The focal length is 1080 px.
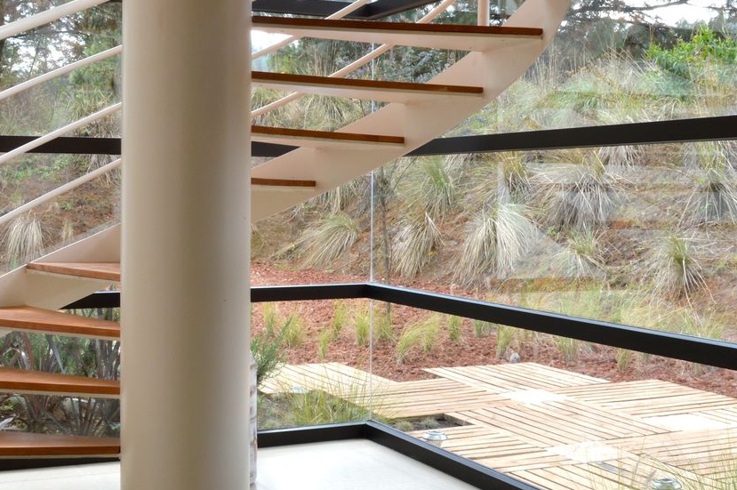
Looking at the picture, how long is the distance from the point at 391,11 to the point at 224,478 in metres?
2.58

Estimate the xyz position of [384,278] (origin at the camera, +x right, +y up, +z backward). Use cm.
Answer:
(7, -16, -512)

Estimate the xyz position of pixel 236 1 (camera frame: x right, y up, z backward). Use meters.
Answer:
(-0.43, 0.79, -3.44)

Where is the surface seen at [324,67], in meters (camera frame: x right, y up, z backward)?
(-0.21, 0.84, -5.04)

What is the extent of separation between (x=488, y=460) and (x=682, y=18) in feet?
6.36

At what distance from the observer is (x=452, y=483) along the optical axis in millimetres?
4482

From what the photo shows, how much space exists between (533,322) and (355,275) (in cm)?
127

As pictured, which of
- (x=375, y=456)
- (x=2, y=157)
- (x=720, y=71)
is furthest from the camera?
(x=375, y=456)

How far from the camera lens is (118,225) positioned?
4.44 meters

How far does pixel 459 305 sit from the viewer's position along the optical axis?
462 cm

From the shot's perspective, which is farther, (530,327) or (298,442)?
(298,442)

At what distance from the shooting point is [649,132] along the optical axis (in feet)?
11.7

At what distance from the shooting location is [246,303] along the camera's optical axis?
357 cm

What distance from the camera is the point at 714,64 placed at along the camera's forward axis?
3.37 metres

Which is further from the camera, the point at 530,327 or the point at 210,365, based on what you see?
the point at 530,327

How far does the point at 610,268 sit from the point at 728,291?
0.54 meters

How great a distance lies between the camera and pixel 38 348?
14.9 ft

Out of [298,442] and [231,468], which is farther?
[298,442]

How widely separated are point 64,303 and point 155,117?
120 cm

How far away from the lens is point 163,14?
3.35m

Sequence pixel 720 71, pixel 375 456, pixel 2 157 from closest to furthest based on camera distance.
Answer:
pixel 720 71 < pixel 2 157 < pixel 375 456

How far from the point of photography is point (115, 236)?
436 cm

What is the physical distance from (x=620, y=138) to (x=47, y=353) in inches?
99.3
